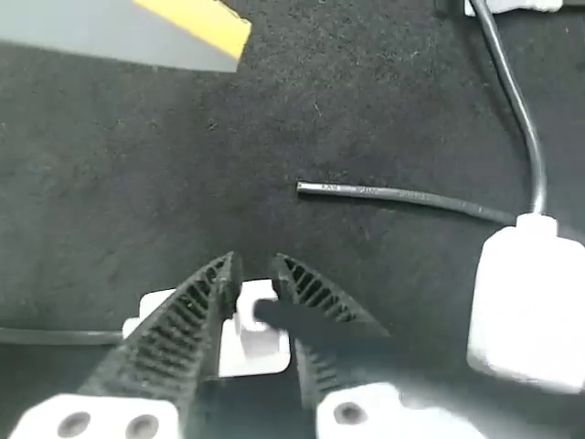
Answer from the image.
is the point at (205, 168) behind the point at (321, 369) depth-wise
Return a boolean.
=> true
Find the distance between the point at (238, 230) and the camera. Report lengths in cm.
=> 16.3 cm
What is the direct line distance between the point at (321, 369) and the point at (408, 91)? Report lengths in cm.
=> 12.7 cm
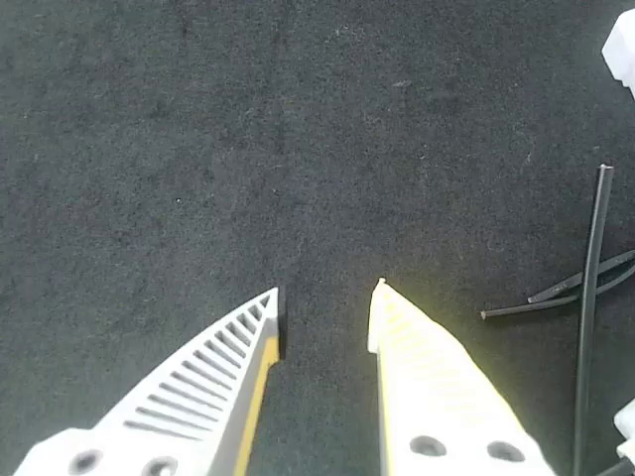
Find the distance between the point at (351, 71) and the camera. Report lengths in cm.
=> 22.6 cm
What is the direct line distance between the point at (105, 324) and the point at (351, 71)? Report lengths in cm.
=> 16.5 cm
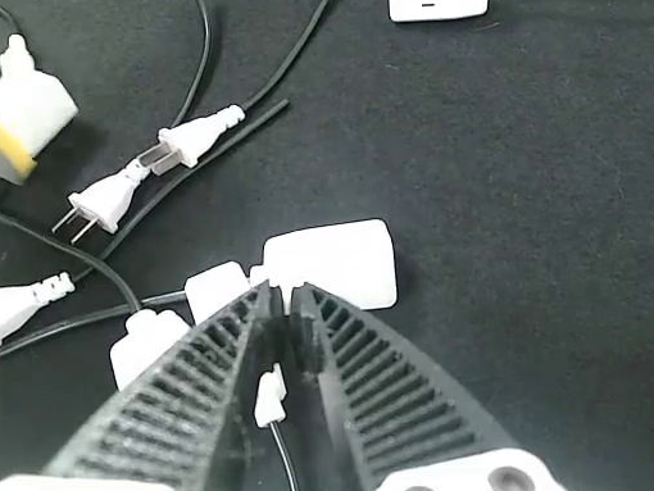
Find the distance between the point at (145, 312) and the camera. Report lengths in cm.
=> 22.5 cm
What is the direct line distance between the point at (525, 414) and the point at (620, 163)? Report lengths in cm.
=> 11.5 cm
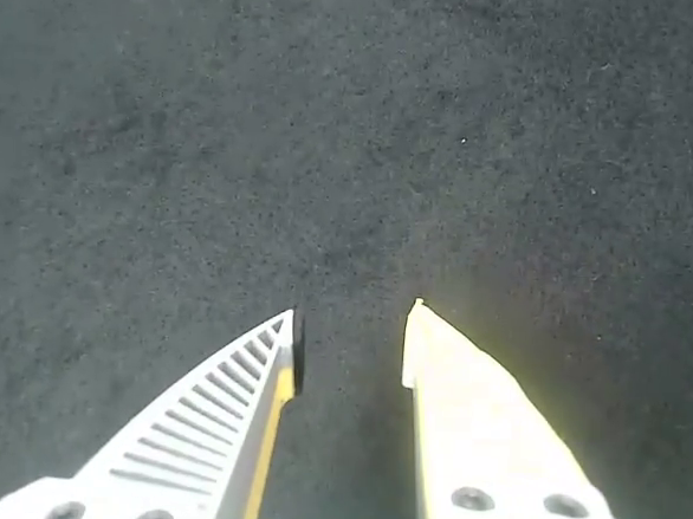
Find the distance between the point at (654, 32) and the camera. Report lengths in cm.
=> 19.1 cm
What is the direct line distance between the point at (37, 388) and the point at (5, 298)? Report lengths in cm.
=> 3.1 cm
